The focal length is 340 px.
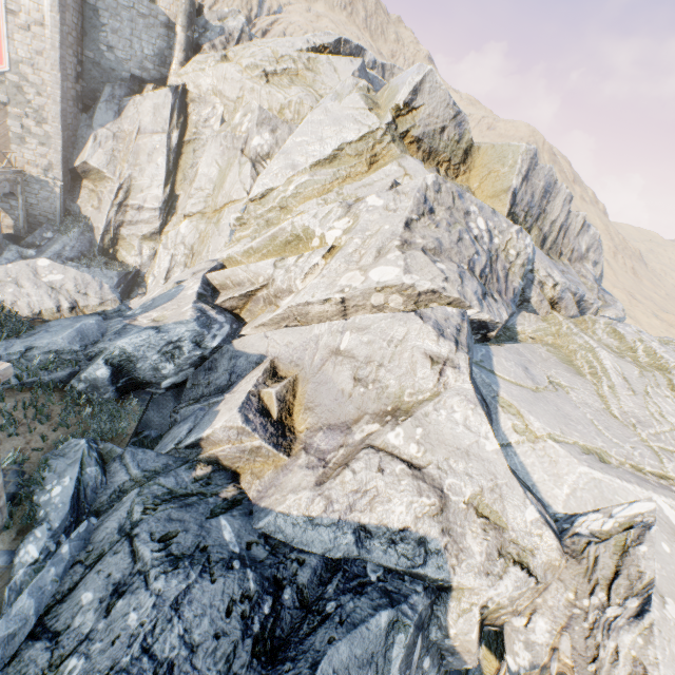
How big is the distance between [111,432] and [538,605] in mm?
8351

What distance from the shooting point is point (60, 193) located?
81.5 ft

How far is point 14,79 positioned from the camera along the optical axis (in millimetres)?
21641

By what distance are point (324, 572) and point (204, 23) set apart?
117 ft

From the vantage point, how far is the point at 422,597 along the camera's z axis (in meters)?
4.20

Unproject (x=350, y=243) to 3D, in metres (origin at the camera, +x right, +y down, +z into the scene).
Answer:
(0.37, -2.65, 9.49)

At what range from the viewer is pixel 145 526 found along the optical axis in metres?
4.93

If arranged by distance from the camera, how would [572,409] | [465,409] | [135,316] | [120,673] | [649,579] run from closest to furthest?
[120,673] < [649,579] < [465,409] < [572,409] < [135,316]

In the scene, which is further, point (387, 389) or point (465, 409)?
point (387, 389)

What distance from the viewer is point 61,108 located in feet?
74.4

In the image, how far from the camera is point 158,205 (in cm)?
2336

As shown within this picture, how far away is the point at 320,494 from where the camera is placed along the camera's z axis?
5.13 metres

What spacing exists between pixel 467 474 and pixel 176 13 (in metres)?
33.7

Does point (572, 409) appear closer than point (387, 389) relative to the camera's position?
No

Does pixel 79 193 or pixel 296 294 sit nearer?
pixel 296 294

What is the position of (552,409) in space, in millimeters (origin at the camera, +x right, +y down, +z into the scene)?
(5122, 1724, 8055)

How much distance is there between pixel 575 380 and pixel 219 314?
10477 millimetres

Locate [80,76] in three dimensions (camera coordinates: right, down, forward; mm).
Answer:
(-18334, -18635, 24094)

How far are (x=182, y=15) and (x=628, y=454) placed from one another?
34.1 m

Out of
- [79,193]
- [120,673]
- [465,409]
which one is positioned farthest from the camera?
[79,193]

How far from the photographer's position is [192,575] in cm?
415

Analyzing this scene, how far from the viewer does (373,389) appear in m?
6.65

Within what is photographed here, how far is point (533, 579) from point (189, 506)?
4994 millimetres
